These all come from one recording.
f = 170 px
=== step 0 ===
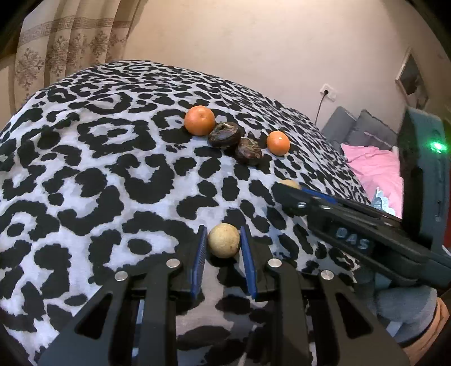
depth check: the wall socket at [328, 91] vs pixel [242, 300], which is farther wall socket at [328, 91]
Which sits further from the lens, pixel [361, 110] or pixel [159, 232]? pixel [361, 110]
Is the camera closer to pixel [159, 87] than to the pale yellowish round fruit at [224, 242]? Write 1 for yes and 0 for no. 0
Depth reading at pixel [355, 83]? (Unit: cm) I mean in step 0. 98.3
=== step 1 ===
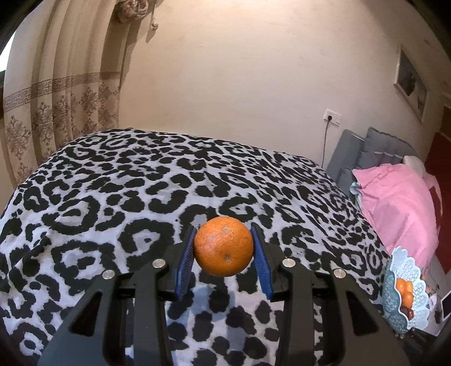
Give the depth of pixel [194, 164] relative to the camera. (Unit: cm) 34.4
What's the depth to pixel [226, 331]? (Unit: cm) 12.6
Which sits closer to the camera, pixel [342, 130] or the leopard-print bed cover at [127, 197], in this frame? leopard-print bed cover at [127, 197]
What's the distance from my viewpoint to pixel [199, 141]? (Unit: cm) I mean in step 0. 21.2
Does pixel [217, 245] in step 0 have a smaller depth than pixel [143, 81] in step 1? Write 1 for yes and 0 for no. 1
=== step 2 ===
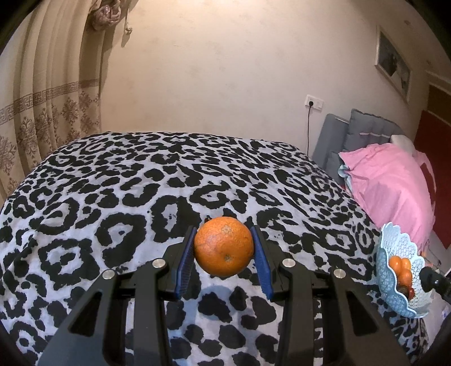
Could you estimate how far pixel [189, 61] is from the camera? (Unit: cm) 84.9
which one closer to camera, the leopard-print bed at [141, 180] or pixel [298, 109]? leopard-print bed at [141, 180]
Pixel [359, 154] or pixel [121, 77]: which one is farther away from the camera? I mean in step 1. pixel [359, 154]
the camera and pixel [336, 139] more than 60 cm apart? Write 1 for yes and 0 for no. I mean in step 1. 1
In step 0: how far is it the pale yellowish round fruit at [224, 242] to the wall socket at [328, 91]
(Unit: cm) 152.5
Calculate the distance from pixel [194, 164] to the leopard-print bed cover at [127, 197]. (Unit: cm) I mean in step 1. 15.6
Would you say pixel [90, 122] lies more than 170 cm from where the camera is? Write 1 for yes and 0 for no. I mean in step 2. 0
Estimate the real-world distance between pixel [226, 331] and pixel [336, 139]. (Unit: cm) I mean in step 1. 151.2
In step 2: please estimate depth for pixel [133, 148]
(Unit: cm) 34.3
